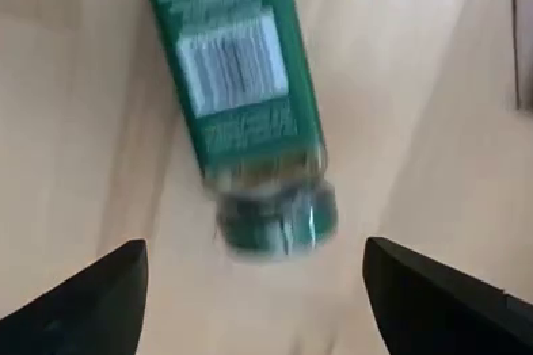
The green lid at <280, 224> lies to the gripper's right.
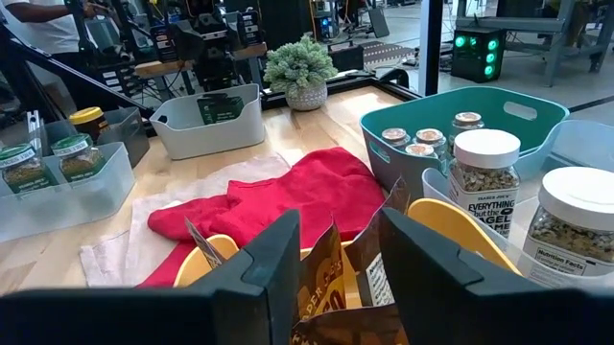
The brown foil spice packet at <363, 253> lies to the gripper's right.
